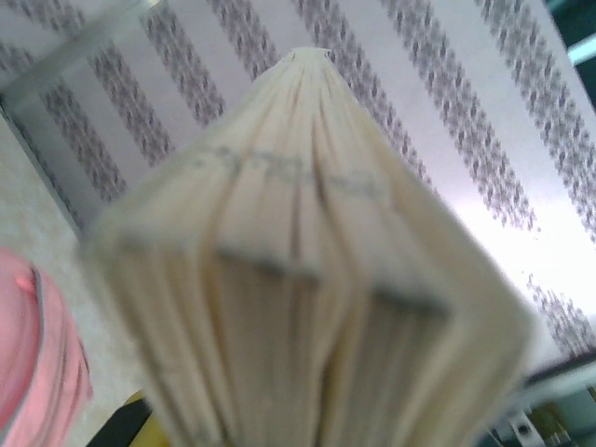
> Measure the straight-line distance from pixel column 64, row 324 to pixel column 108, row 402. Give it in millimetres.
208 millimetres
> Tell me the distance between the camera and pixel column 108, row 402. Give it in millimetres.
592 millimetres
> Which lies at the greater depth: pixel column 64, row 324 or pixel column 288, row 14?
pixel column 288, row 14
> what depth is pixel column 545, row 336 at
Give it in millimetres.
709 millimetres
> Depth estimate for pixel column 33, row 164, please. Give it in millimetres.
706 millimetres
> Determine whether pixel column 101, row 88 is positioned at a distance of less than 500 millimetres from the camera. Answer yes or no.
no
> What's the range from the camera to pixel column 60, row 142 (millimetres)?
766 millimetres
> Pixel column 288, row 14 to pixel column 101, row 88, how far (millimetres)?
401 millimetres
